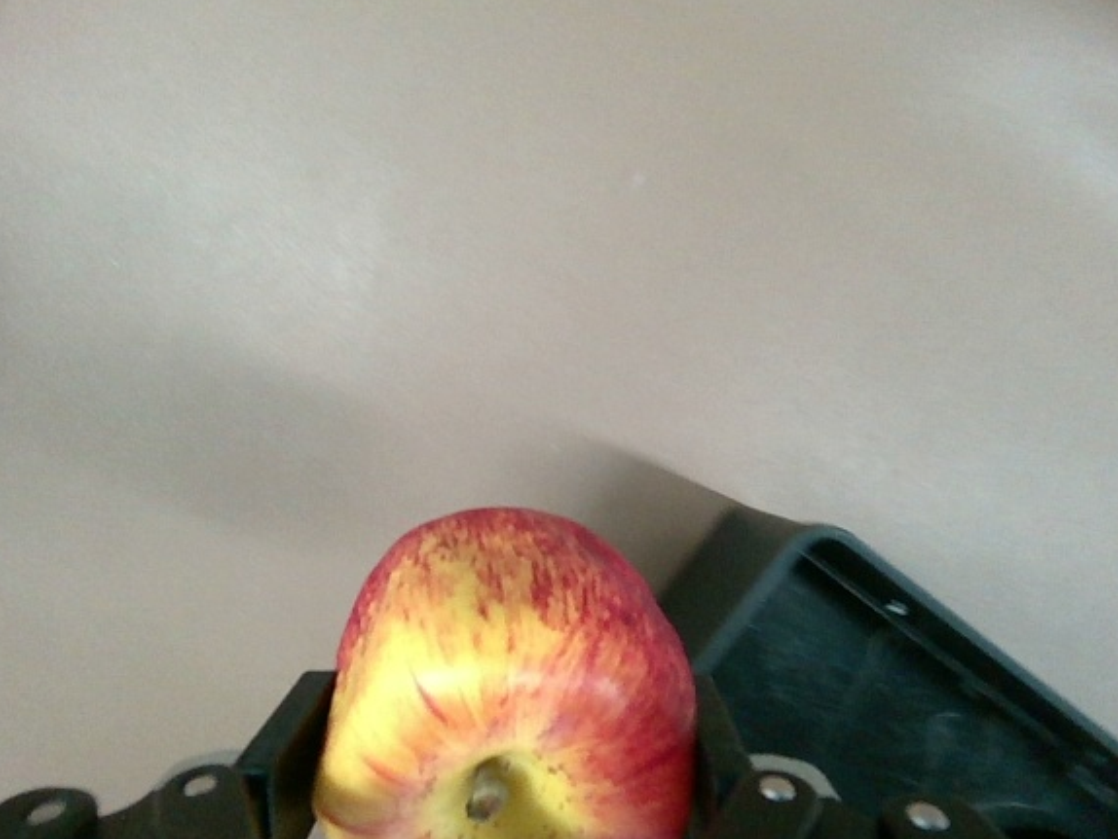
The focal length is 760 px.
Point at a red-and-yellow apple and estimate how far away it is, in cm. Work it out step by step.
Location: (511, 752)
Edges: (332, 705), (694, 705)
Size in the image = 694 - 332 = 362 px
True size ≈ 6.0 cm
Depth = focal length · true size / size in the image = 760 · 6.0 / 362 = 12.6 cm
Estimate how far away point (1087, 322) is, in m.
0.343
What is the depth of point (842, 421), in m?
0.344
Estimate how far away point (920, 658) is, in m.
0.355
